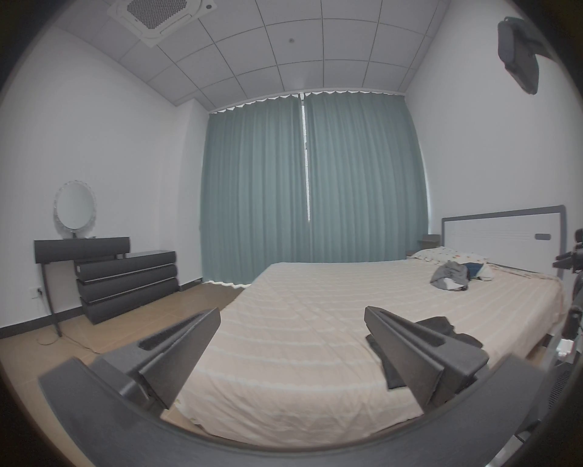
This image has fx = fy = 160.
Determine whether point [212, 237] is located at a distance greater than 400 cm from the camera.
no
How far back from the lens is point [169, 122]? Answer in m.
Depth: 1.773 m.
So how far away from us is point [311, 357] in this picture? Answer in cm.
Somewhere near 35.0 cm.
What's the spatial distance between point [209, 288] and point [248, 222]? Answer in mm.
Roughly 1078 mm.
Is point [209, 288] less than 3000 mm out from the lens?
yes
